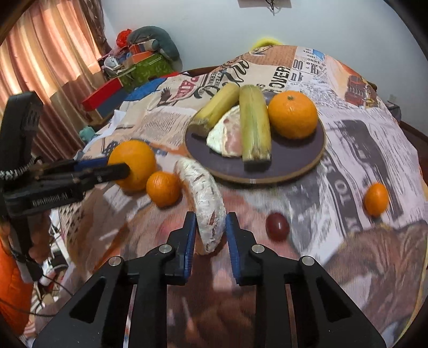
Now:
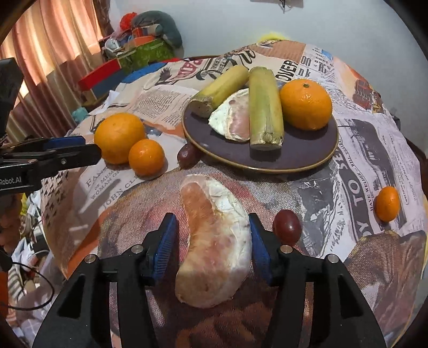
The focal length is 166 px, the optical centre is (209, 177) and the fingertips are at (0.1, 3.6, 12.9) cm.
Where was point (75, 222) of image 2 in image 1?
[96, 236]
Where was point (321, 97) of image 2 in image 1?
[305, 108]
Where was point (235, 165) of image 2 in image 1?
[231, 178]
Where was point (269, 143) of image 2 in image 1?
[257, 158]
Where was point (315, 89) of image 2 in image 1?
[300, 100]
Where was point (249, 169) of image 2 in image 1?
[242, 181]
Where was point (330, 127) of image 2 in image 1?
[318, 133]
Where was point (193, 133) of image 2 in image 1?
[194, 153]
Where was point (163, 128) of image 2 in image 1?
[168, 149]
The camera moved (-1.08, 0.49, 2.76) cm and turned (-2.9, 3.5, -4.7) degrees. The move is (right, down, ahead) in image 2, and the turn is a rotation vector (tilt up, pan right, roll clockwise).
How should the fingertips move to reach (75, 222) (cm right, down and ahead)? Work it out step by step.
Match in image 1: (96, 236)
Lens distortion: too large to triangulate
Depth ≈ 12.8 cm
Right of the camera ≈ -14.2 cm
Down from the camera ≈ 4.7 cm
Offset = (right, down, depth) - fingertips = (-14.2, 4.7, 12.8) - (0.1, 3.6, 12.9) = (-14.3, 1.1, -0.1) cm
Between the fingers? no
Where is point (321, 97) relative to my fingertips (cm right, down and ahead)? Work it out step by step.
Match in image 1: (305, 108)
Lens distortion: too large to triangulate
Depth ≈ 13.0 cm
Right of the camera ≈ 11.8 cm
Down from the camera ≈ -8.4 cm
Offset = (right, down, depth) - fingertips = (11.8, -8.4, 13.0) - (0.1, 3.6, 12.9) = (11.7, -12.0, 0.1) cm
Between the fingers? no
